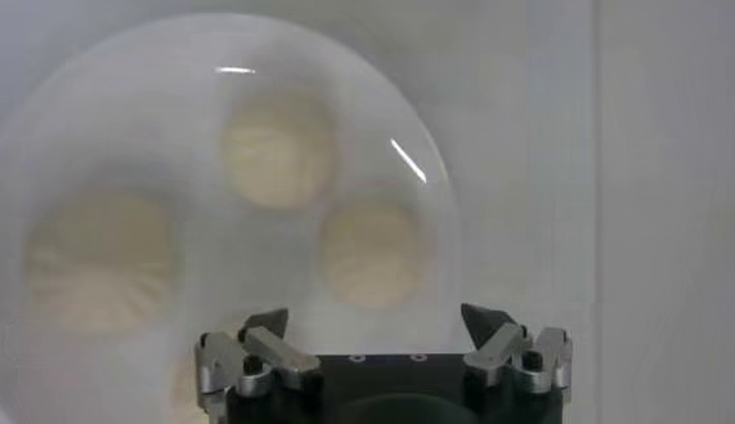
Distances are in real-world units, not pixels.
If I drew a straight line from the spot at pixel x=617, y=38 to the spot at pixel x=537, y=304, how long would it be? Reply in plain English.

I get 11.7 inches.

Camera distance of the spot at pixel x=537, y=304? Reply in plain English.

Maybe 15.9 inches.

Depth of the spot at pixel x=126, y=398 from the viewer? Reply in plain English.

It's roughly 10.1 inches from the lens.

